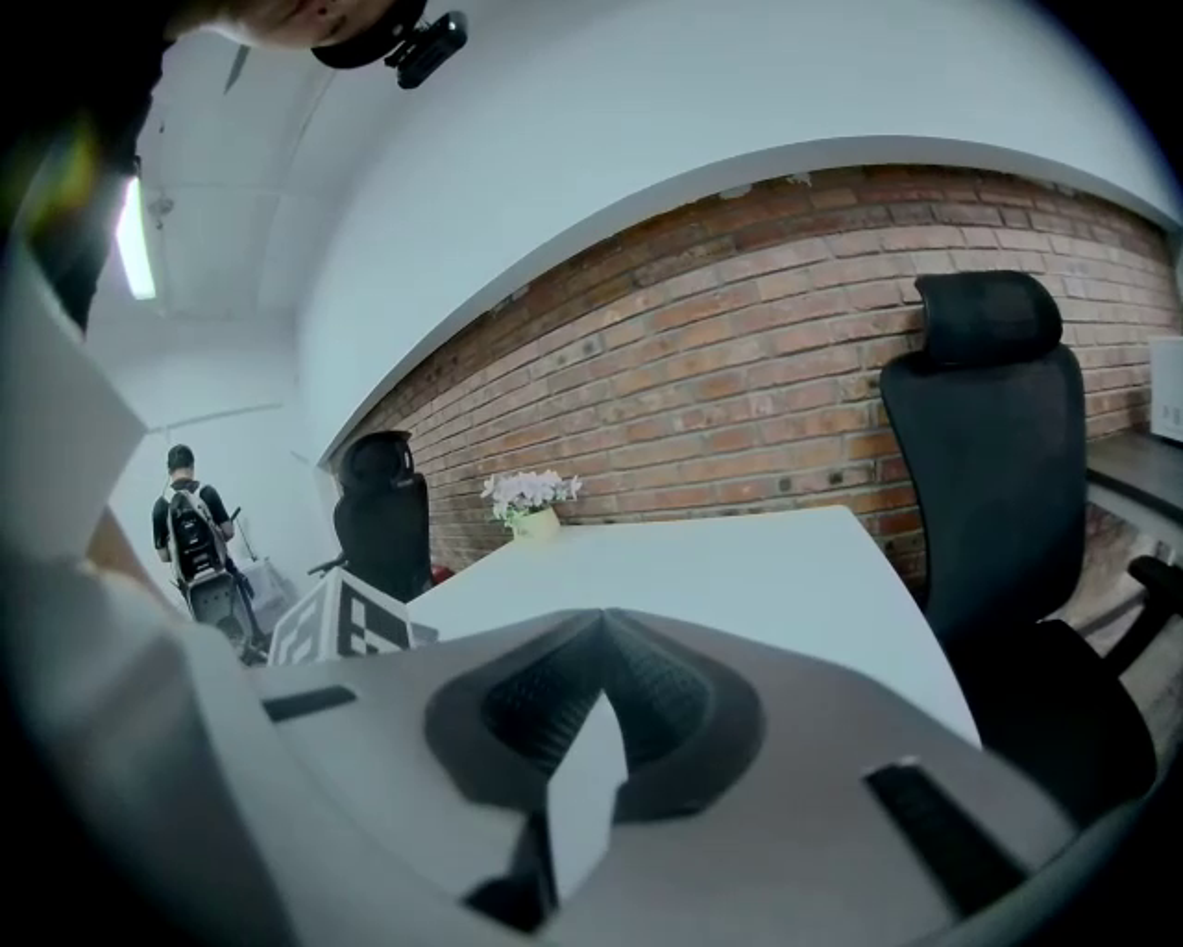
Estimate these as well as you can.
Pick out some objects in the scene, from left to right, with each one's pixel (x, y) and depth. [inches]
1. black office chair: [381, 516], 26.9 in
2. potted pink flower: [524, 502], 26.2 in

